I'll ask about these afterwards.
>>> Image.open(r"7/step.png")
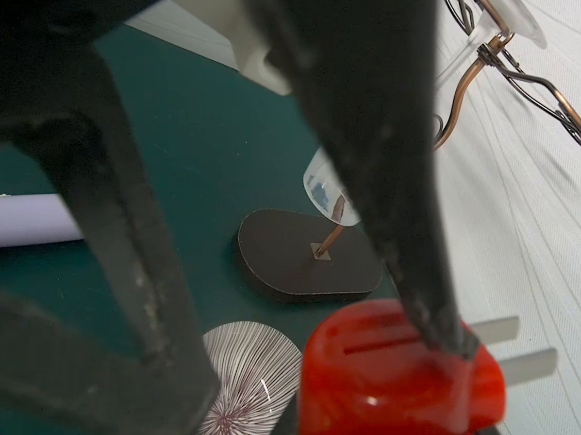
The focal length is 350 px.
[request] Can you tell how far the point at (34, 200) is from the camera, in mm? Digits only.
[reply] 330
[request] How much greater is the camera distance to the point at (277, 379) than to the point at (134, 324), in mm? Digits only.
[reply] 254
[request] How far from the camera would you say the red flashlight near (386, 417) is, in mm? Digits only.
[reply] 62
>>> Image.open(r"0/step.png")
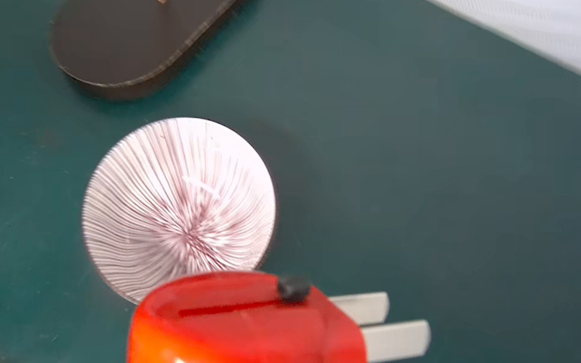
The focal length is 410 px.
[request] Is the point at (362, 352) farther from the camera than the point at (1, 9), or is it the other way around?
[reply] point at (1, 9)
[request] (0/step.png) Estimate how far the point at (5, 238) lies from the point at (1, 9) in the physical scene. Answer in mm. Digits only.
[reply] 229
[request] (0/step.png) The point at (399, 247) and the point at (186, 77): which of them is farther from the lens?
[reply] point at (186, 77)
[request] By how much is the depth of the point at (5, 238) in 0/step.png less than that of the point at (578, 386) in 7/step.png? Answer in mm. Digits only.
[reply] 58
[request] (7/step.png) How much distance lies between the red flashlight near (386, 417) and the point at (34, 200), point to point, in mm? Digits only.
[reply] 343
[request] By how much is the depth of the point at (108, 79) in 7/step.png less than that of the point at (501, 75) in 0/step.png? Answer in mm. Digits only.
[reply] 301
